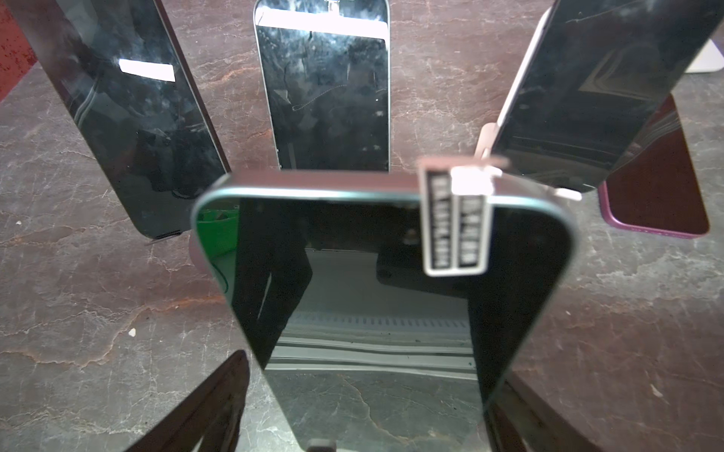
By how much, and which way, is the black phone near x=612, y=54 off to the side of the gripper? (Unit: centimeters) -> Right: 13.7cm.
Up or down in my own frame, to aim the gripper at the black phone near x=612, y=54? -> Up.
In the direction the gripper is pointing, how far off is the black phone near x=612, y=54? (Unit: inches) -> 3.9in.
